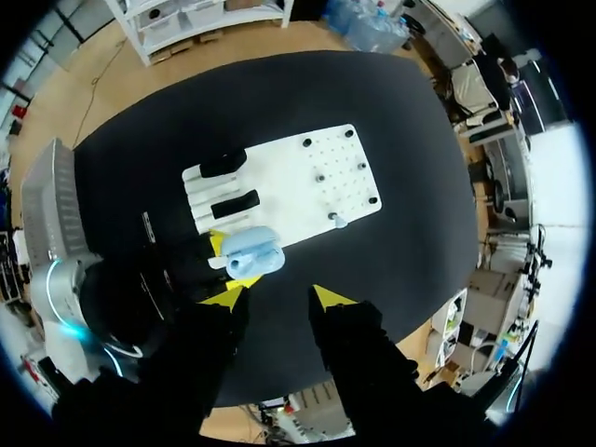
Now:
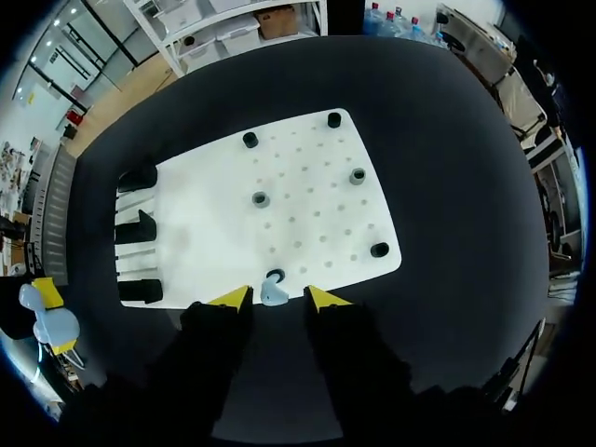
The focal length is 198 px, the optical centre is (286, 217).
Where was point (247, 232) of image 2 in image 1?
[314, 196]
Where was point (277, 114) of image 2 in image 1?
[314, 123]
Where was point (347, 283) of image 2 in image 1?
[361, 216]
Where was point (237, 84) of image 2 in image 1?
[277, 92]
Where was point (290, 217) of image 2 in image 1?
[333, 186]
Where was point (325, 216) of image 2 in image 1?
[348, 185]
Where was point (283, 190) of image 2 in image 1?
[328, 172]
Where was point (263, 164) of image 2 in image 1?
[314, 157]
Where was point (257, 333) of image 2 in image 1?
[322, 250]
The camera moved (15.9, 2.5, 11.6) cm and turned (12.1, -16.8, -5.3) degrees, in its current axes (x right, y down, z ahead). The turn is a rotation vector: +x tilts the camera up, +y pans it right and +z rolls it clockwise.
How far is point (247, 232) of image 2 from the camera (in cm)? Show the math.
Match in image 1: (314, 196)
Lens distortion: small
Corrected for the turn = (314, 196) rotated by (-12.1, 16.8, 5.3) degrees = (378, 244)
Disparity in x = 378 - 247 = 131 px
Pixels from centre = 378 - 286 = 92 px
Depth = (focal length · move right - pixels from centre · move ahead) / disparity = (198 · 15.9 - 92 · 11.6) / 131 = (3148.2 - 1067.2) / 131 = 2081 / 131 = 15.9 cm
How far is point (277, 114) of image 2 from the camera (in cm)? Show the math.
Match in image 1: (314, 123)
Lens distortion: too large to triangulate
Estimated depth ≈ 18.8 cm
